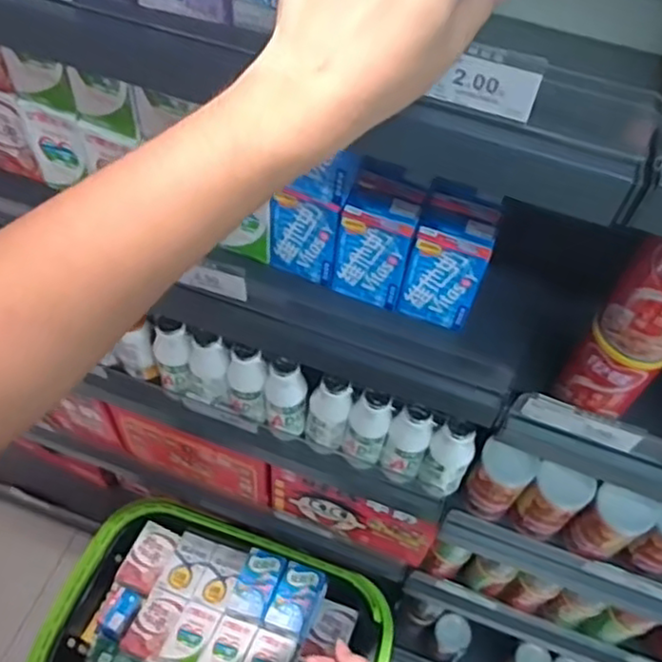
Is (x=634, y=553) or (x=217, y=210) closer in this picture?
(x=217, y=210)

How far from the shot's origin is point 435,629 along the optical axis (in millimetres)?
1280

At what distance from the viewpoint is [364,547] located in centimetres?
107.5

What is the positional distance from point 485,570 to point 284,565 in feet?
1.07

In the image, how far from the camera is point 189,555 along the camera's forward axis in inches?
46.29

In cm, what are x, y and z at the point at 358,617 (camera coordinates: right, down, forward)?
(4.5, 47.7, 111.2)

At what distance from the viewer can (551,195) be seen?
488 mm

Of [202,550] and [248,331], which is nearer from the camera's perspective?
[248,331]

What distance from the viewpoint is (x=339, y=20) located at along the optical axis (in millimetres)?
295

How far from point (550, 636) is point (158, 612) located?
665 mm

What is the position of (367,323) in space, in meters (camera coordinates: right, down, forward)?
(0.036, -0.007, 0.658)

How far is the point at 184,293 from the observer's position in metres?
0.74

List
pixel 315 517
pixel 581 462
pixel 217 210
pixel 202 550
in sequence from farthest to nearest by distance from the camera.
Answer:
pixel 202 550 → pixel 315 517 → pixel 581 462 → pixel 217 210

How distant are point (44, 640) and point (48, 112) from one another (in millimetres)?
853

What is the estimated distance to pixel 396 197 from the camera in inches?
23.18

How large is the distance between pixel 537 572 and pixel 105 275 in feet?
2.78

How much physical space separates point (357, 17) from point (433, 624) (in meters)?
1.21

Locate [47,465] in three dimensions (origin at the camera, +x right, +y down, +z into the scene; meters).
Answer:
(-0.612, 0.290, 1.440)

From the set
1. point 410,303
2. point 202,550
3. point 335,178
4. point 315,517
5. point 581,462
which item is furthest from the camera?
point 202,550

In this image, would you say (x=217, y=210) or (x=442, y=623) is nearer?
(x=217, y=210)

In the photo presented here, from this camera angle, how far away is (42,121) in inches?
24.91

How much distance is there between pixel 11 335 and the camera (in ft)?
0.92

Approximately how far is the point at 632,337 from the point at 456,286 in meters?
0.15
